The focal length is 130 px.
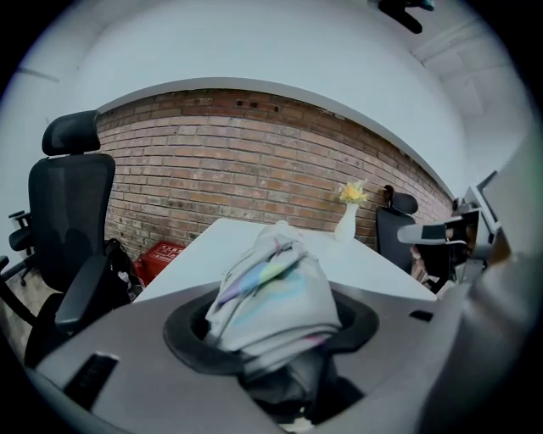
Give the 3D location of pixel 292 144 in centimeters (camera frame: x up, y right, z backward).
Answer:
(38.1, 10.9, -61.9)

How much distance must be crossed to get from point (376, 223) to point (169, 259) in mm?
1158

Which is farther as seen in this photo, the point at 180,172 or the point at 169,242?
the point at 169,242

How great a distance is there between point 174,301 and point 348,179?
2.830ft

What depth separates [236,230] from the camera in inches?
21.65

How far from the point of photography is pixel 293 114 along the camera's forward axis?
0.577 meters

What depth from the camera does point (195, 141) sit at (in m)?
0.570

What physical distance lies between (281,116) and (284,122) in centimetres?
3.9

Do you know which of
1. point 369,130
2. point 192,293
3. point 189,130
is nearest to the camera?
point 192,293

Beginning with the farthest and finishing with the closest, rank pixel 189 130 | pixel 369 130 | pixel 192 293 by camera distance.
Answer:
1. pixel 369 130
2. pixel 189 130
3. pixel 192 293

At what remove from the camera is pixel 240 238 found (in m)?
0.482

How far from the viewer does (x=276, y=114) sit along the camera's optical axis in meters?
0.572

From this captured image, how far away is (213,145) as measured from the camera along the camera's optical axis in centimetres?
58.6

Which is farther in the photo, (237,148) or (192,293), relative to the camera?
(237,148)

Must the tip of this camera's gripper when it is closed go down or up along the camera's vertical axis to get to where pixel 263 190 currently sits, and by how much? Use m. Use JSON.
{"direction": "up", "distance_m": 0.193}

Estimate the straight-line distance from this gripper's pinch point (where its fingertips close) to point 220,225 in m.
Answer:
0.521

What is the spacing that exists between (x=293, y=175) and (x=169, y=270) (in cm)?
65.1

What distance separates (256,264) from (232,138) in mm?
693

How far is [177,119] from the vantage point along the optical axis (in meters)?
0.523

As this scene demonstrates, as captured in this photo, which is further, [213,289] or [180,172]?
[180,172]

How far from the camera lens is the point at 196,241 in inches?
15.38

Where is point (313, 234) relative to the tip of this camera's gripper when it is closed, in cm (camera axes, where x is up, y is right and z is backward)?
(-4.4, 22.1, -57.0)

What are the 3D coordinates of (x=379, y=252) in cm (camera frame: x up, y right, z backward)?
(-20.4, 62.0, -59.5)

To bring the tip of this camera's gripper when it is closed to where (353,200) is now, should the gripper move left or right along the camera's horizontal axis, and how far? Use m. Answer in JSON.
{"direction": "right", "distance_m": 0.367}

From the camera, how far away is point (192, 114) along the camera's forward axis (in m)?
0.527

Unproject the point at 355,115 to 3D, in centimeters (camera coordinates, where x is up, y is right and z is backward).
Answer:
(54.4, 44.7, -50.9)
